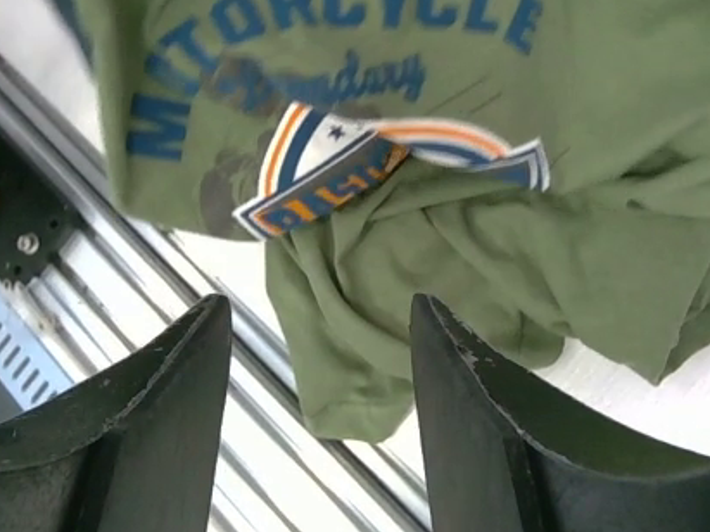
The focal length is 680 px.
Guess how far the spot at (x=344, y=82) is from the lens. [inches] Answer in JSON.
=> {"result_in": 11.4}
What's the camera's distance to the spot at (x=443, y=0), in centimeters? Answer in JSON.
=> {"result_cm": 28.5}
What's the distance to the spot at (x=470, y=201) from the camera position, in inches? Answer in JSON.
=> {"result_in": 12.9}
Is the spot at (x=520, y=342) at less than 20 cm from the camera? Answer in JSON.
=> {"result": false}
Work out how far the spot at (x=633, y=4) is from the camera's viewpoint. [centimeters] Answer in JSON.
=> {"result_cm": 28.8}
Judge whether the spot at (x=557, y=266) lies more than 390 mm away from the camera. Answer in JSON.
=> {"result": false}
